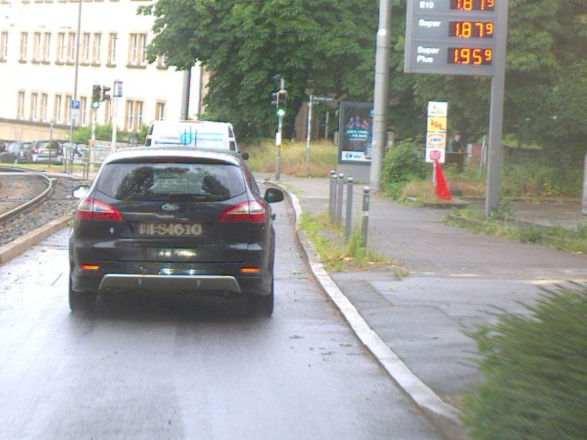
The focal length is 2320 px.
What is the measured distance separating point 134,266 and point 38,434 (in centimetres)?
741

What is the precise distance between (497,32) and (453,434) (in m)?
31.7

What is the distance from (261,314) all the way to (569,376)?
10.7 meters

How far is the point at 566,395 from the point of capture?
8.73m

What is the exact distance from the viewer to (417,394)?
1418 centimetres

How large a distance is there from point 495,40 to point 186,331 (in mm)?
25795

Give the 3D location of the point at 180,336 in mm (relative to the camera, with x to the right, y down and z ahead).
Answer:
(-934, 963, 19161)

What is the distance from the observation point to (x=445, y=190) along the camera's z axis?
5288cm

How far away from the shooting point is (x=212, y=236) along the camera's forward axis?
19.2 m

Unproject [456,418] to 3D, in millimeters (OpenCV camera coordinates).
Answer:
(886, 1073, 12675)

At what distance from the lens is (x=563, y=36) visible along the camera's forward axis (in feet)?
185

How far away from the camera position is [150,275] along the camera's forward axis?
753 inches

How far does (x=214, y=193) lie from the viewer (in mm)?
19211

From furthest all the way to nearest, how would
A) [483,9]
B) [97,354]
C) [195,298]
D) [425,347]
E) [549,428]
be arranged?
[483,9] → [195,298] → [425,347] → [97,354] → [549,428]

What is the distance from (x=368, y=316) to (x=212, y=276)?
1.54 meters

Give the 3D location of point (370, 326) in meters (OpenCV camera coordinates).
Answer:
(0.64, 0.87, 19.20)

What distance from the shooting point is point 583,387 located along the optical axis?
8.88 m

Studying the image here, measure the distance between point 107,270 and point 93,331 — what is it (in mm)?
1332

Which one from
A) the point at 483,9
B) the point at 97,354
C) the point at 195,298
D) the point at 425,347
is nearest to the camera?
the point at 97,354

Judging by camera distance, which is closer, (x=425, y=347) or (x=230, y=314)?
(x=425, y=347)

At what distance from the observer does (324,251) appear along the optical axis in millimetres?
30756

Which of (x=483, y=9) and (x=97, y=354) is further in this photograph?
(x=483, y=9)
